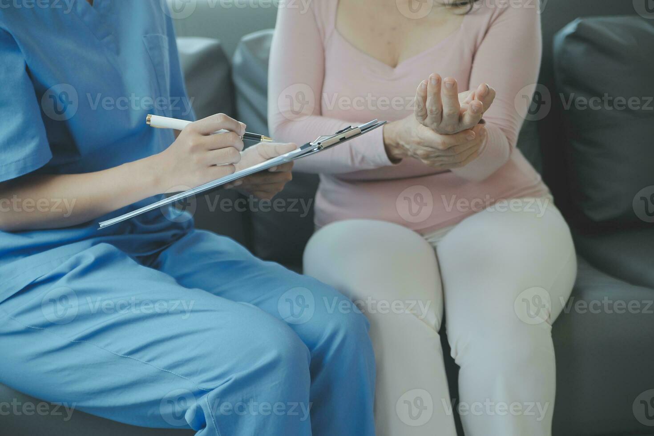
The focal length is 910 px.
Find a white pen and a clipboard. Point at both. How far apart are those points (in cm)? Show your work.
White pen: at (184, 123), depth ≈ 93.1 cm
Clipboard: at (256, 168), depth ≈ 88.3 cm
Difference across the image ≈ 9.2 cm
Depth difference = 93.1 − 88.3 = 4.8 cm
Total distance = √(difference across the image² + depth difference²) = √(9.2² + 4.8²) = 10.4 cm
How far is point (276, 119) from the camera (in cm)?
117.8
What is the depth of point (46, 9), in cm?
92.1
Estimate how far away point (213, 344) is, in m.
0.881
